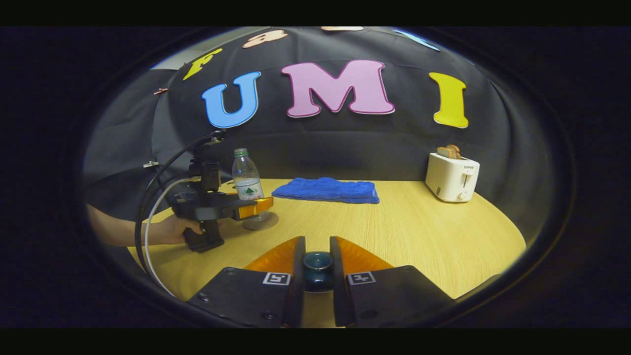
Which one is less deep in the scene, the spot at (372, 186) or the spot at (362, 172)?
spot at (372, 186)
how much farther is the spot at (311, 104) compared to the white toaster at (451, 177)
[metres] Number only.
0.158
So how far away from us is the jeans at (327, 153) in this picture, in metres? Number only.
jeans not visible
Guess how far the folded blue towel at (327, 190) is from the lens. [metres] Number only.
0.539
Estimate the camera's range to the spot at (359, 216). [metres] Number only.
0.402
